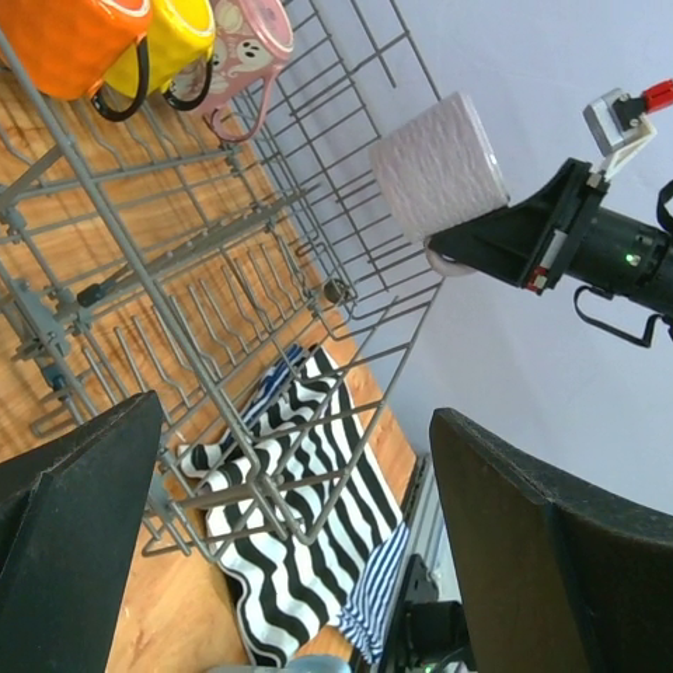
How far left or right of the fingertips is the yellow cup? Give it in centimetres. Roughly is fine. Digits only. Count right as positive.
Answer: -10
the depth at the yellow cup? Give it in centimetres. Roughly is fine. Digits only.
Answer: 42
